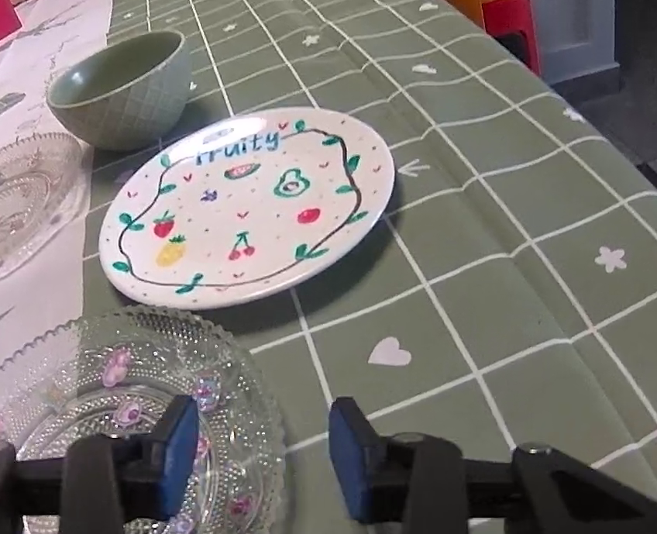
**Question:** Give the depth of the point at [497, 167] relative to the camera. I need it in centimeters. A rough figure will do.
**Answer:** 27 cm

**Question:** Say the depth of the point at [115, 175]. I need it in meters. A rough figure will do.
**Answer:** 0.34 m

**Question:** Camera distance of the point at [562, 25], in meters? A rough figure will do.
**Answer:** 1.40 m

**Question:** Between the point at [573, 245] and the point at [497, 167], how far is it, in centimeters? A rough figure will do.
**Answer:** 6 cm

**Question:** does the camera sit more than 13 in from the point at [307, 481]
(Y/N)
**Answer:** N

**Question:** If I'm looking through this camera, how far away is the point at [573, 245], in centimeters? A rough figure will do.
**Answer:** 22 cm

